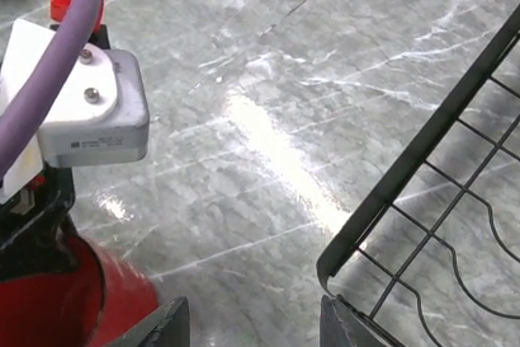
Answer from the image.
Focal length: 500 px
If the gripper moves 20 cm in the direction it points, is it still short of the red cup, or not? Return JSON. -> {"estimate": false}
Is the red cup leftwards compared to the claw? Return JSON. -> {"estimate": true}
